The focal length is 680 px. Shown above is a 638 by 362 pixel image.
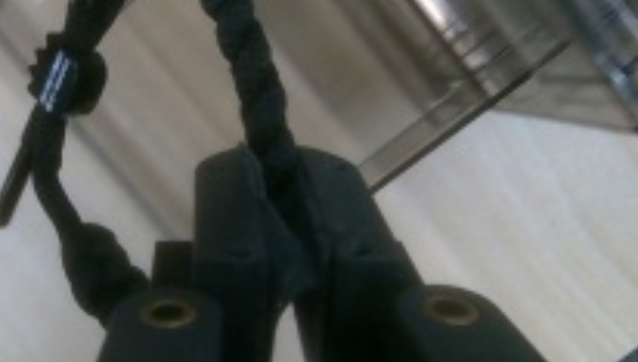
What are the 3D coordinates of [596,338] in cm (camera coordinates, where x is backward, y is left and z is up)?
(-24.2, -9.0, -5.2)

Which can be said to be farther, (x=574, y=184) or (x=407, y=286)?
(x=574, y=184)

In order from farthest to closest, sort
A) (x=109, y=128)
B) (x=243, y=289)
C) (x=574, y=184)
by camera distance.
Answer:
(x=574, y=184) → (x=109, y=128) → (x=243, y=289)

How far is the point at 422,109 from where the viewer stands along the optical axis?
0.220 m

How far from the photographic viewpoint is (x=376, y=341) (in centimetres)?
8.1

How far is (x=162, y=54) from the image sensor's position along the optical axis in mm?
205

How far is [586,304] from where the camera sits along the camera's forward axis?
0.785ft

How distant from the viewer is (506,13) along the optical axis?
216 mm

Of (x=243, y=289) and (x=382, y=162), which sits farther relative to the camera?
(x=382, y=162)

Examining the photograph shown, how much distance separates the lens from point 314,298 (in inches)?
3.34

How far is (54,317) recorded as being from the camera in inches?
8.52

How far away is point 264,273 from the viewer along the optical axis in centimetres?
8.0

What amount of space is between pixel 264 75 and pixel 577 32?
0.151 m

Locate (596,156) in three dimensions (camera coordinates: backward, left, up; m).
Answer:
(-0.230, -0.086, 0.008)

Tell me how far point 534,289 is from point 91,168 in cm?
15.0

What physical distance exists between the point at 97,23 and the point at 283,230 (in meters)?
0.051

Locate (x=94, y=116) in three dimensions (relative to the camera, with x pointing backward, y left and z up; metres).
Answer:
(-0.206, 0.071, 0.021)

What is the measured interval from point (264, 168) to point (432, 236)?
13.8 cm

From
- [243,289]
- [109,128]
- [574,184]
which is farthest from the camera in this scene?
[574,184]

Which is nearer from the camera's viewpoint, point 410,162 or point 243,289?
point 243,289

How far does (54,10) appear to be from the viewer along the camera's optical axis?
7.82 inches

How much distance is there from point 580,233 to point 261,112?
0.168 m

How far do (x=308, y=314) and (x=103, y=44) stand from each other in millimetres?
145
